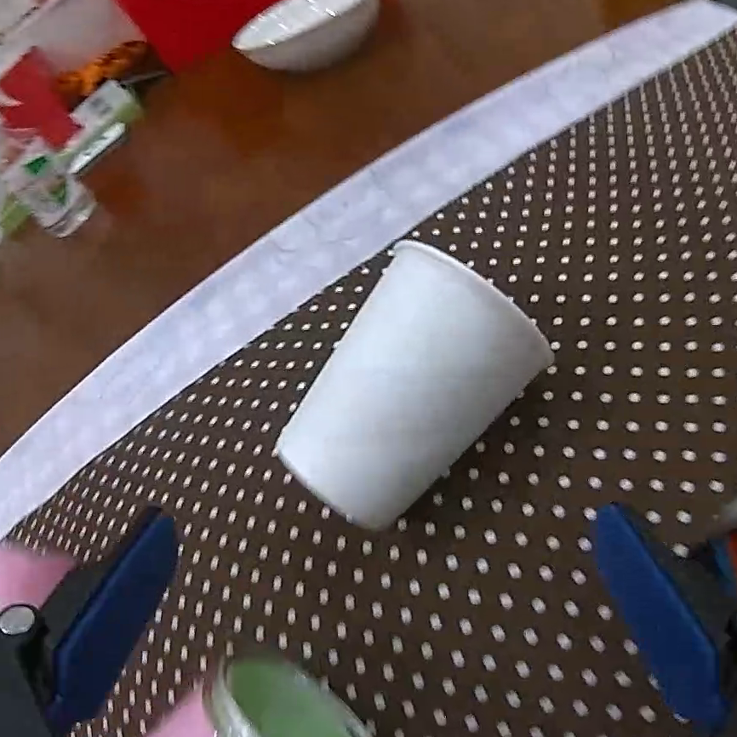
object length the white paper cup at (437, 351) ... 8.8 centimeters.
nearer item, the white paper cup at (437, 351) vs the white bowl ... The white paper cup.
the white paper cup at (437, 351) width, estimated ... 5.7 centimeters.
